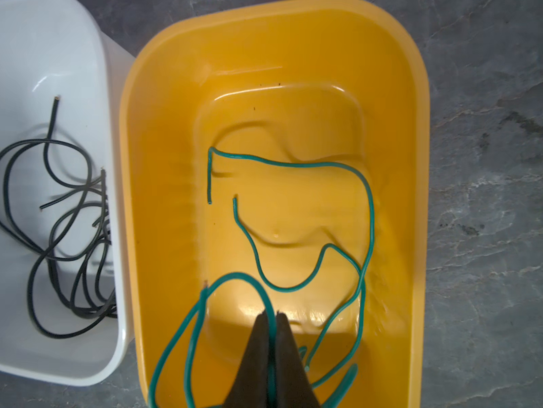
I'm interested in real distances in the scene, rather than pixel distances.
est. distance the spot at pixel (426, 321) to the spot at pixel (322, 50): 19.4 cm.
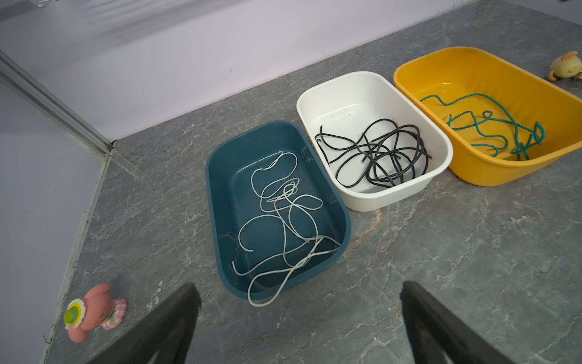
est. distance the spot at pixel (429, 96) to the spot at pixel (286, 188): 32.2 cm.
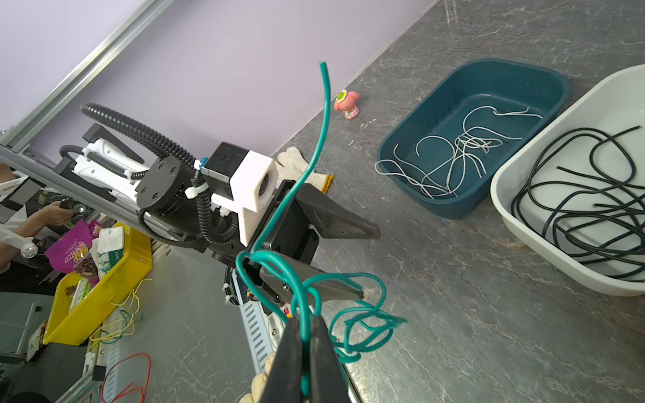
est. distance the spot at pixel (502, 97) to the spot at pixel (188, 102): 62.8 cm.
